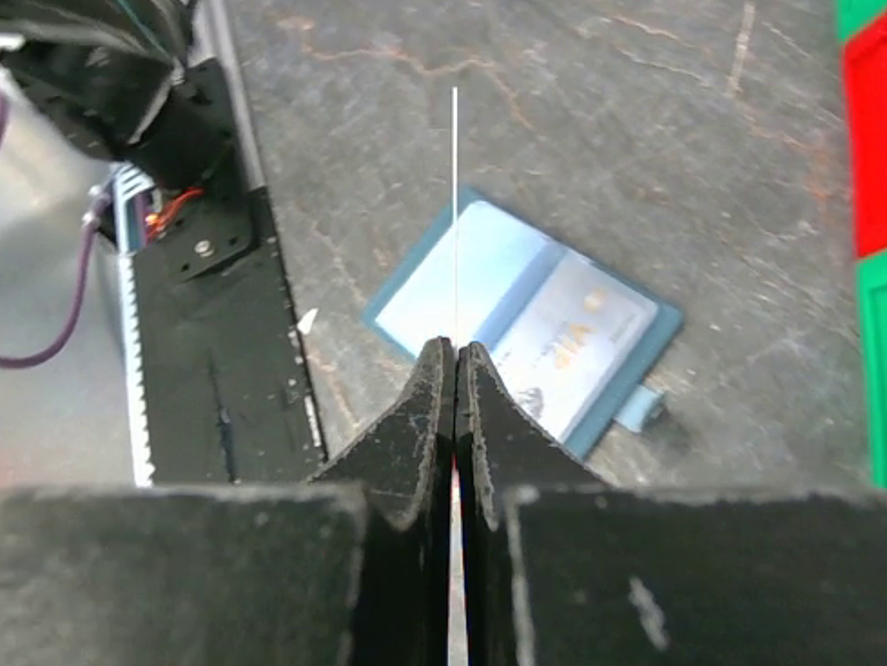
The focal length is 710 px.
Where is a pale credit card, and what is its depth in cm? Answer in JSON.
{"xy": [583, 323], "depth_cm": 36.8}
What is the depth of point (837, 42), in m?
0.390
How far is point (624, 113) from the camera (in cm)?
42.1
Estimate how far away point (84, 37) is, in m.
0.167
